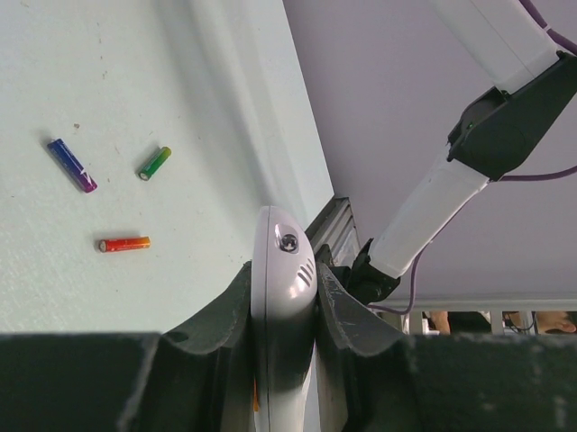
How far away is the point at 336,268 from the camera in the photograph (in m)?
0.583

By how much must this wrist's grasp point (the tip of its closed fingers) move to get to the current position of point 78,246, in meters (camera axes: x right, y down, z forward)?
(-0.157, 0.003, 0.112)

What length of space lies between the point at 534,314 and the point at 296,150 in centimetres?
79.1

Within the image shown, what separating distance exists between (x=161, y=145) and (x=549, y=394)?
36.3 centimetres

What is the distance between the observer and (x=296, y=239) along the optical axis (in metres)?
0.111

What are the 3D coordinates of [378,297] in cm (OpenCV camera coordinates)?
(12.8, 11.7, 52.2)

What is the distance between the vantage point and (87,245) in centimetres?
26.8

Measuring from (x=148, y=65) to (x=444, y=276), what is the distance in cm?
77.6

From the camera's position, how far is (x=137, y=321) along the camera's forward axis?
29.9 centimetres

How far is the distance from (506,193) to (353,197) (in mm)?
321

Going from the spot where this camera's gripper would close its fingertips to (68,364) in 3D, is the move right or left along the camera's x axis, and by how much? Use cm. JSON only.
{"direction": "left", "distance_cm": 1.8}

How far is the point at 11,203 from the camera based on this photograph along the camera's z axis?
0.226m

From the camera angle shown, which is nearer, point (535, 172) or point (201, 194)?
point (201, 194)

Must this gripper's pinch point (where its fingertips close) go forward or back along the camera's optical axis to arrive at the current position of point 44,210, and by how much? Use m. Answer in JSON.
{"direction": "forward", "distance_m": 0.094}

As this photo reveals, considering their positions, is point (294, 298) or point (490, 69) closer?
point (294, 298)

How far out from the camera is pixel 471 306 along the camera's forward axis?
83.5 cm

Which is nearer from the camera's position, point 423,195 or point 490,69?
point 490,69

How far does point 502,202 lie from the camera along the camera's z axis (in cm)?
73.4

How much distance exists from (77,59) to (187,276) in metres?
0.212

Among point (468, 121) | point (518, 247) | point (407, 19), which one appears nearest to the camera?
point (468, 121)

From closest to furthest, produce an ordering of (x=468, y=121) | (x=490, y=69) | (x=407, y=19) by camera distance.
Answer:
(x=490, y=69) → (x=468, y=121) → (x=407, y=19)

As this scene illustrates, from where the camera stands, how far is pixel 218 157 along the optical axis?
42.7 centimetres

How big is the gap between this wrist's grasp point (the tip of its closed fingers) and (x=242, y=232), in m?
0.308

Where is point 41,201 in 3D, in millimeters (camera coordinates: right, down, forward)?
(-174, -12, 242)

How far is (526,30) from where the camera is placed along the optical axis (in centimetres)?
31.8

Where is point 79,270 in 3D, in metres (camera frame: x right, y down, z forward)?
(-0.158, 0.039, 0.260)

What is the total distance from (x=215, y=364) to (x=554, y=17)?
2.528 feet
